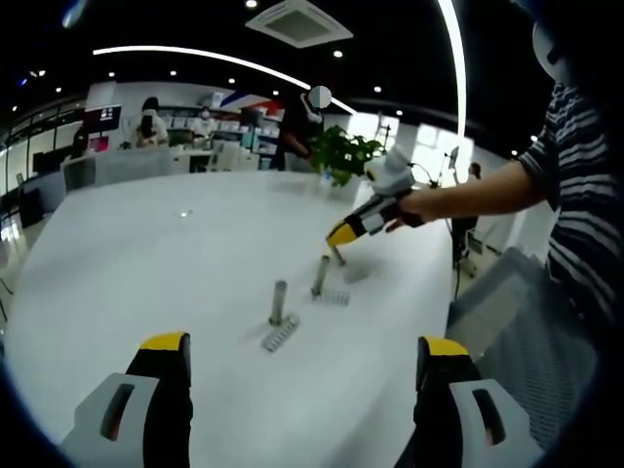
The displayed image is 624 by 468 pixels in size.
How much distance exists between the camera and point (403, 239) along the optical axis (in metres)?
0.575

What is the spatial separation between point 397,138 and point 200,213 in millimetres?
5268

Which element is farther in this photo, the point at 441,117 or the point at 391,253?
the point at 441,117

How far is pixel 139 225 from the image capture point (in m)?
0.347

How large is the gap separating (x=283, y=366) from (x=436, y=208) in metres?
0.316

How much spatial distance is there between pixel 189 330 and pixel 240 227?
0.287m

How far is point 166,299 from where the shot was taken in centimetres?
20.5

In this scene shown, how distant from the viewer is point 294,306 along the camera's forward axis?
25.4 centimetres

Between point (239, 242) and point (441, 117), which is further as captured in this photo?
point (441, 117)

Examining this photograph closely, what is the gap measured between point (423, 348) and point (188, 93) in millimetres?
5377

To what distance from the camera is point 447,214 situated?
29.2cm

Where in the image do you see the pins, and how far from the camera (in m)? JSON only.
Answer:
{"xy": [280, 303], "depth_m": 0.209}

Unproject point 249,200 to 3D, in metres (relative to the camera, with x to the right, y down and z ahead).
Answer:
(-0.192, -0.132, 0.634)

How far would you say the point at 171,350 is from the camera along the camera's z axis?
2.42 inches

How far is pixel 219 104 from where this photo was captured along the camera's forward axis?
383.5 cm

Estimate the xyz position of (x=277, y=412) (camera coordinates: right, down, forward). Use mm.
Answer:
(-26, 141, 126)

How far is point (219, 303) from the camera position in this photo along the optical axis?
22.8 centimetres

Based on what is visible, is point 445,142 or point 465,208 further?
point 445,142
